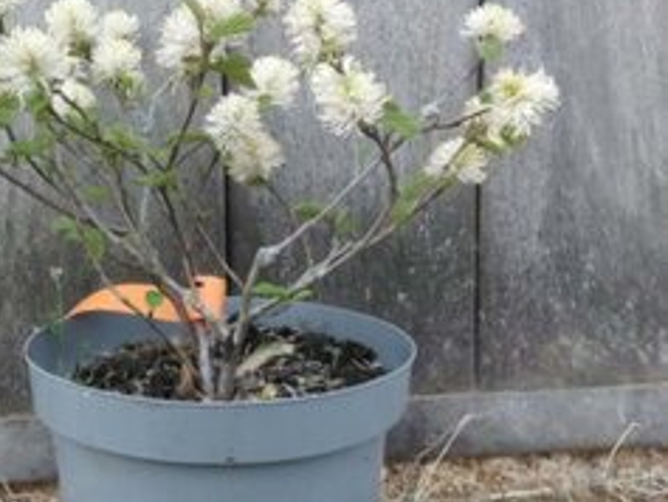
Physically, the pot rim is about 212 mm in length.
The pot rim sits 1112 mm from the camera.
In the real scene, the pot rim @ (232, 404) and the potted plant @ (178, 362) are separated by 122 mm, point to point.
